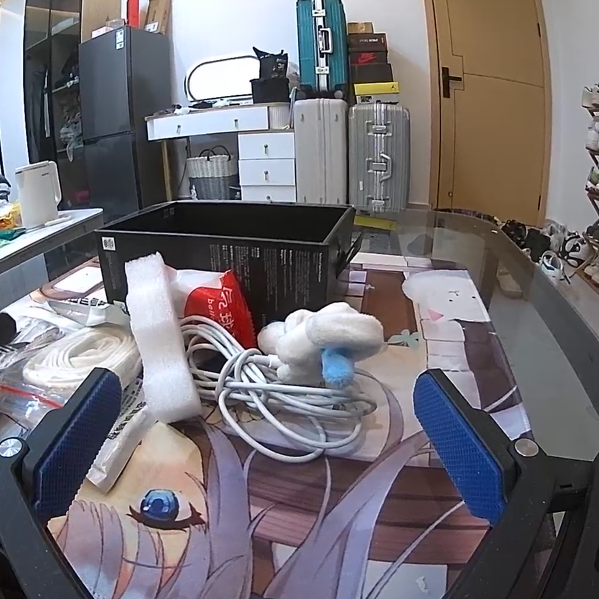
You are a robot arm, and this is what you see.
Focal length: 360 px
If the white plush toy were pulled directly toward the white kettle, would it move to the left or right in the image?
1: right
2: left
2
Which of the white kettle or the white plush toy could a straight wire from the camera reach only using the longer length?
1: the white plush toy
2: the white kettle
2
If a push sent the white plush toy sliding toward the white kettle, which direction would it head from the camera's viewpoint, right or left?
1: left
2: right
1
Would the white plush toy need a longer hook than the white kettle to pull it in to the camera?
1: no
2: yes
1
